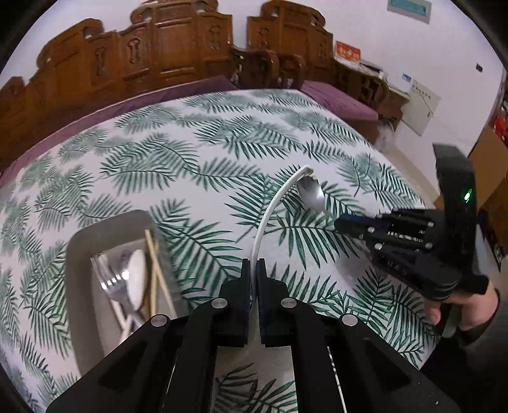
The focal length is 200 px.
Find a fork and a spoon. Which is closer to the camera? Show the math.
Fork: at (113, 284), depth ≈ 17.6 cm
Spoon: at (309, 190), depth ≈ 22.5 cm
Comparison: 17.6 < 22.5
Answer: fork
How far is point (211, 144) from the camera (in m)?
0.345
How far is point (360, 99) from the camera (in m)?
1.019
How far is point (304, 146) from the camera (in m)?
0.371
